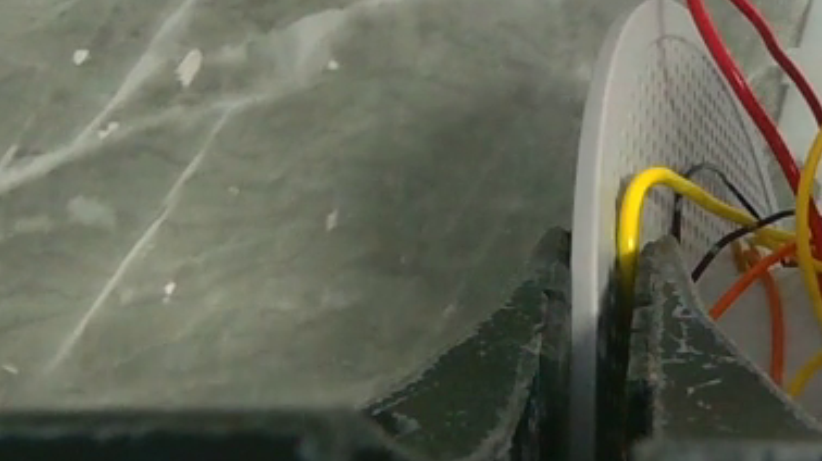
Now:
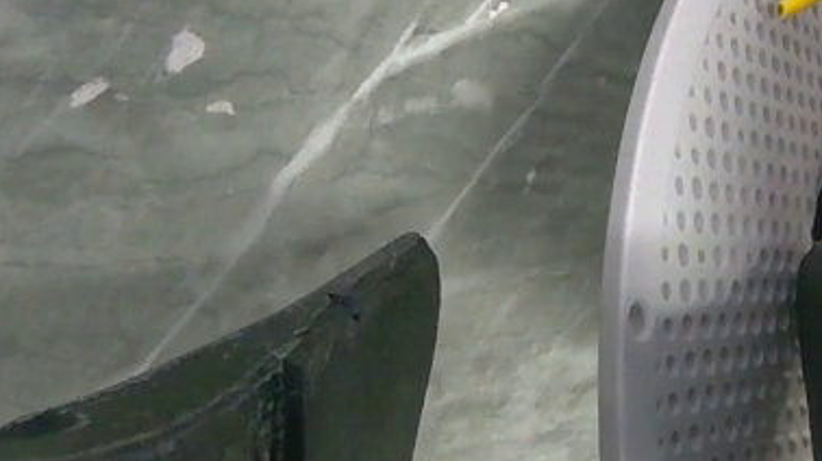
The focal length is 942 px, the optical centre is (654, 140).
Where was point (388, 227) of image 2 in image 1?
[8, 347]
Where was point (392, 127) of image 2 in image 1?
[1, 247]
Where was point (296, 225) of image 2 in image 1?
out of view
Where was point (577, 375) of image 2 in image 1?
out of view
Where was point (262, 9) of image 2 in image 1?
out of view
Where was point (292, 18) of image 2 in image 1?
out of view
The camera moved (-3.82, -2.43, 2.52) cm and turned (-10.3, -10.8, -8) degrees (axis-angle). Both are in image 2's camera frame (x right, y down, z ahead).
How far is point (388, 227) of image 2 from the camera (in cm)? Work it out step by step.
In image 1: (8, 347)
Lens distortion: too large to triangulate
Estimated depth ≈ 16.4 cm
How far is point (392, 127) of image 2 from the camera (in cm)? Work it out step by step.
In image 1: (1, 247)
Lens distortion: too large to triangulate
Estimated depth ≈ 15.7 cm
